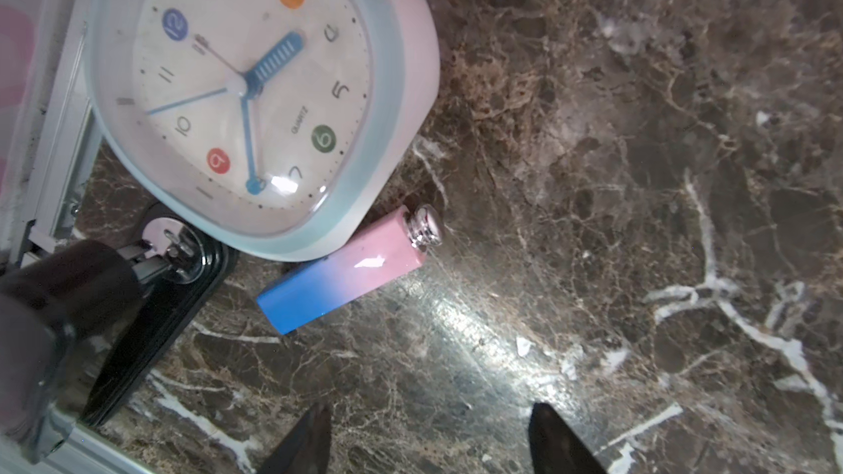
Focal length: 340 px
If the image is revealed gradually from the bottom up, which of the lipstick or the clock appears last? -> the clock
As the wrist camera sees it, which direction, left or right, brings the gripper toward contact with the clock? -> left
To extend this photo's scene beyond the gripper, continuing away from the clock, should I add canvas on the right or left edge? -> right
